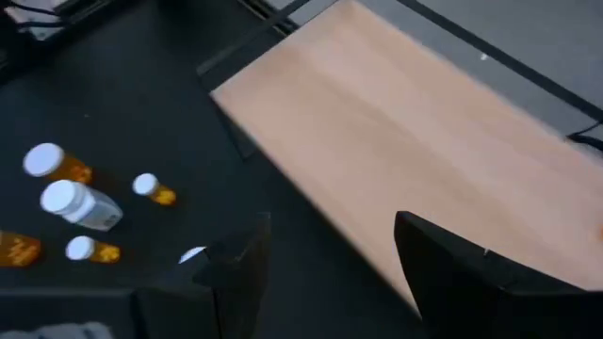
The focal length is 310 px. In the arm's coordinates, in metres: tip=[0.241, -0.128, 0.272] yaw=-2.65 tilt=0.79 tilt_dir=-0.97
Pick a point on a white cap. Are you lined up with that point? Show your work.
White cap: pixel (42, 160)
Where the gripper would land if it went straight down: (336, 282)
Offset right in the picture: about -0.373 m
Offset up in the picture: about 0.143 m
Picture right, in the arm's axes = (cos(yaw), sin(yaw)) = (cos(-2.65), sin(-2.65)) = (-0.882, -0.472)
Picture up, in the arm's axes = (-sin(yaw), cos(yaw)) = (0.472, -0.882)
Move = offset right * picture right + offset up * picture up = -0.373 * (-0.882, -0.472) + 0.143 * (0.472, -0.882) = (0.396, 0.050) m
Target = tip + move = (0.241, -0.128) + (0.396, 0.050) = (0.637, -0.078) m
Length of the move = sqrt(0.396^2 + 0.050^2) = 0.399 m
Lined up (within 0.02 m)? 0.399 >= 0.02, so no
